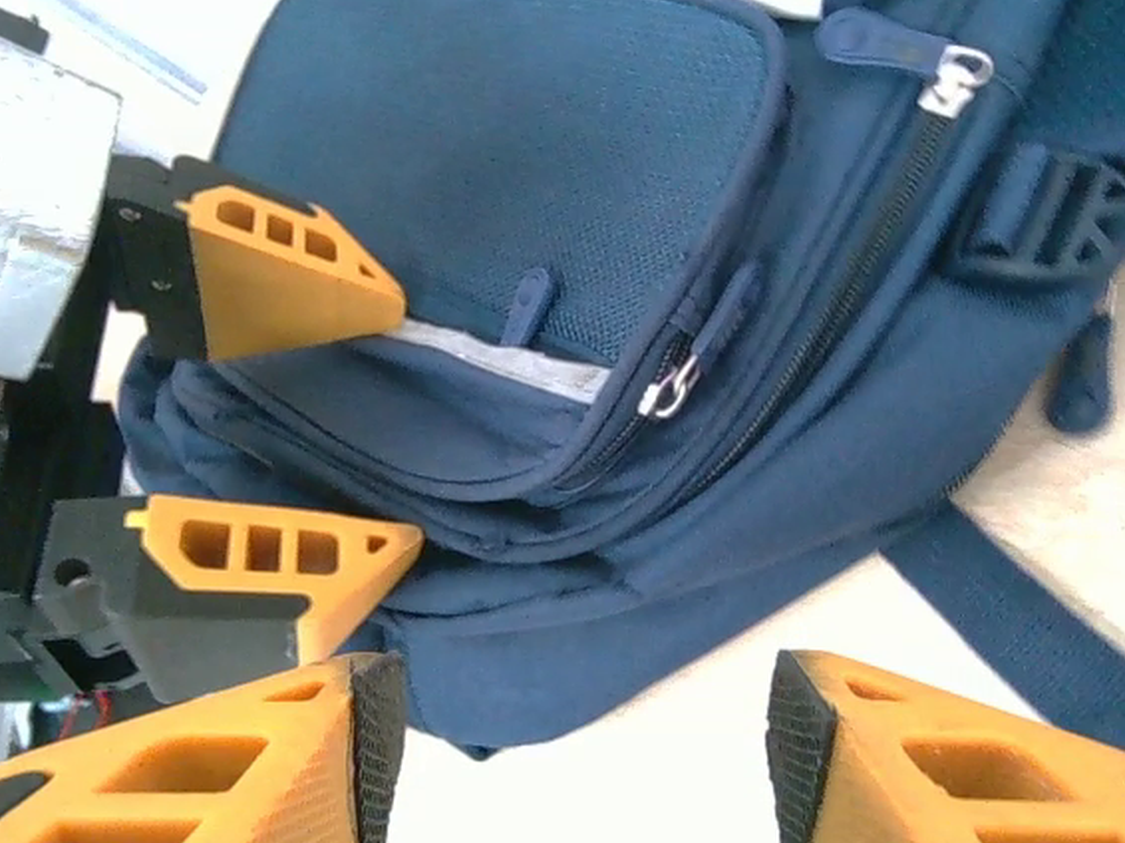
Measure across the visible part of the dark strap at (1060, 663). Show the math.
Real span ≈ 2.3 cm
Endpoints: (1029, 701), (1090, 628)
Span in pixels = √((1090 − 1029)² + (701 − 628)²) = 95 px
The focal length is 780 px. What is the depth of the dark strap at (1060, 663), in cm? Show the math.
Distance = focal length × real span / span in pixels = 780 × 2.3 / 95 = 18.9 cm
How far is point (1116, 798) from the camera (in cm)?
6.1
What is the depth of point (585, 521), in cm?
18.0
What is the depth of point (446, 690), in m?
0.211
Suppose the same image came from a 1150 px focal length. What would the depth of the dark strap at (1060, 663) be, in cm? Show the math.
Distance = focal length × real span / span in pixels = 1150 × 2.3 / 95 = 27.8 cm
